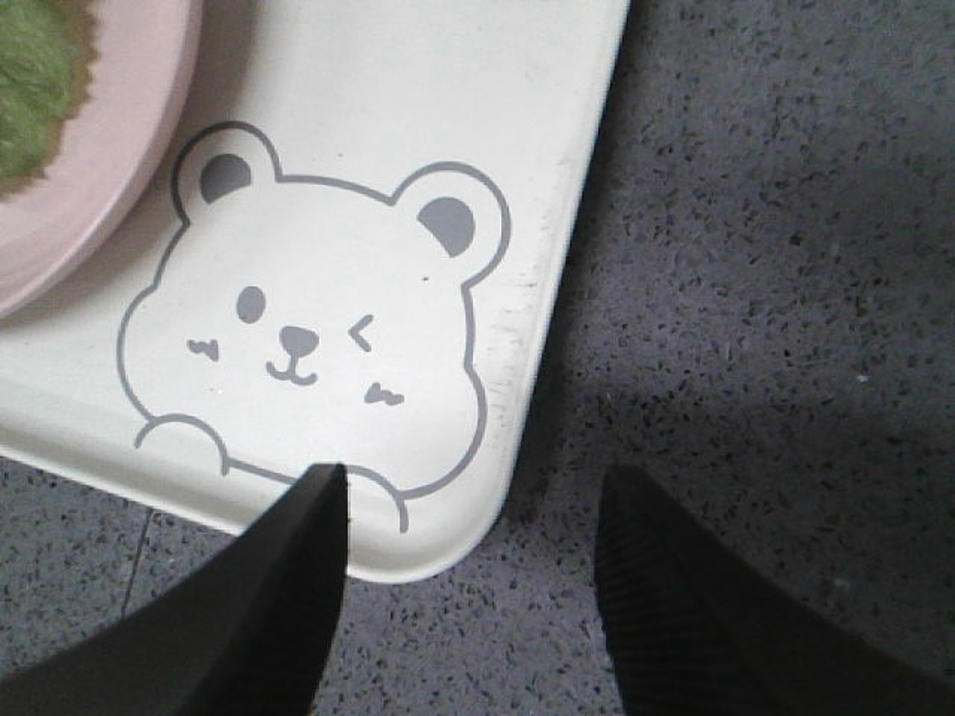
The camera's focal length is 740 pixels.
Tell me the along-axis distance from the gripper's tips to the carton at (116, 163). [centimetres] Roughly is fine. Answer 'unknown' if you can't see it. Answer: unknown
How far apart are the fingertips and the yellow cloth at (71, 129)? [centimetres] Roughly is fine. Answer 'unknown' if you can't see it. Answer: unknown
Where in the image do you see the bear drawing, and how far from the camera (in centimetres)? Answer 'unknown' if you can't see it. Answer: (315, 343), 20 centimetres
